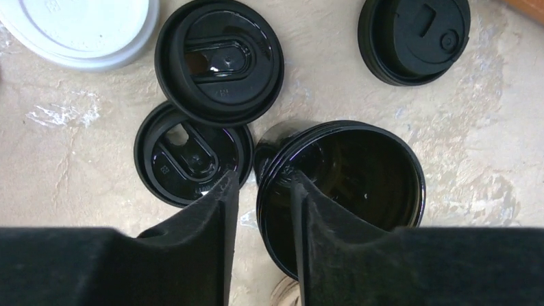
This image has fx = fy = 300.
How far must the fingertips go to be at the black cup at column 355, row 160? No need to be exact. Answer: About 6 cm.
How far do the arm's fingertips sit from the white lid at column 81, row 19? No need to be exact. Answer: That's about 14 cm.
